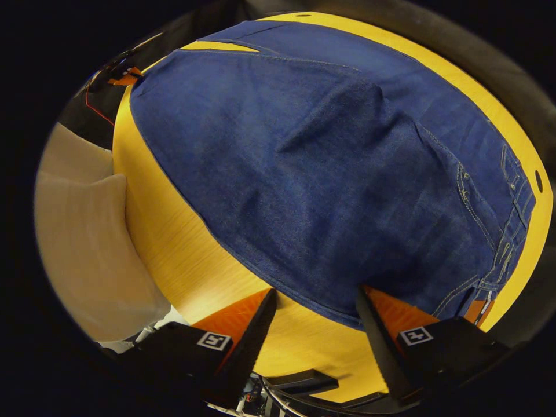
Prompt: Could you figure out which of the jeans located at [335, 191] and pixel [168, 141] is farther away?
Response: Pixel [168, 141].

Prompt: how far apart pixel [330, 313] and the jeans located at [335, 191]
[cm] Roughly is fine. Say it as you would aloud.
Response: Eleven centimetres.

Prompt: What depth does the camera see pixel [330, 313] at (cm)? Roughly is fine. Say it as you would aloud.
Response: Twelve centimetres.

Prompt: Compute the depth of pixel [249, 158] in camera coordinates. [cm] Roughly is fine. Say it as you would aloud.
Response: Fourteen centimetres.

Prompt: Tell me the distance from the viewpoint to pixel [442, 235]. [cm] Roughly is fine. Say it as you would aloud.
Response: Ten centimetres.

Prompt: Nearer to camera: pixel [226, 87], or pixel [400, 315]?
Response: Pixel [400, 315].

Prompt: Give me the depth of pixel [370, 237]. [cm] Roughly is fine. Say it as you would aloud.
Response: Twelve centimetres.

Prompt: Can you measure pixel [249, 158] to pixel [226, 87] (cm)? Roughly is fine. Say it as you would aloud.
Response: Twelve centimetres.

